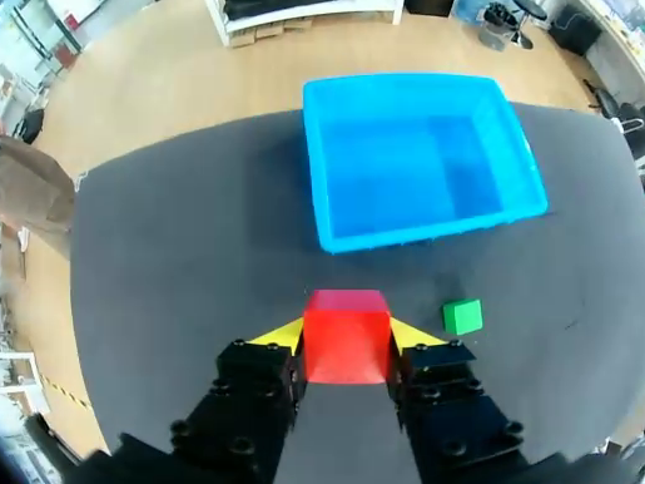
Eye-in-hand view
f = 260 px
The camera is 265 mm above the table.
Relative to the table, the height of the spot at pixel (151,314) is 0 mm.
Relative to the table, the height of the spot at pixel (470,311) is 28 mm.
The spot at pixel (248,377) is 184 mm above the table.
